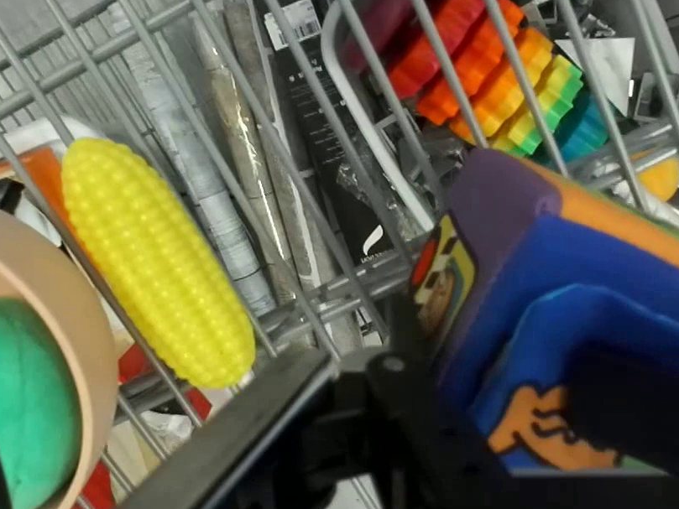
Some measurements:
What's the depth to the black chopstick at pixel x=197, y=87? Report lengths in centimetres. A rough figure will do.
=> I can't answer that: there isn't a black chopstick in the photo.
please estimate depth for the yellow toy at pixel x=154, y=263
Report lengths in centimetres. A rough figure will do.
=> Relative to the camera, the yellow toy at pixel x=154, y=263 sits at a depth of 19 cm.
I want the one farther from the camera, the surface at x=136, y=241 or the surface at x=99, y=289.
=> From the camera's viewpoint, the farther of the surface at x=136, y=241 and the surface at x=99, y=289 is the surface at x=99, y=289.
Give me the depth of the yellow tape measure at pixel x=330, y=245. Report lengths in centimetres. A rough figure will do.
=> I don't see a yellow tape measure.
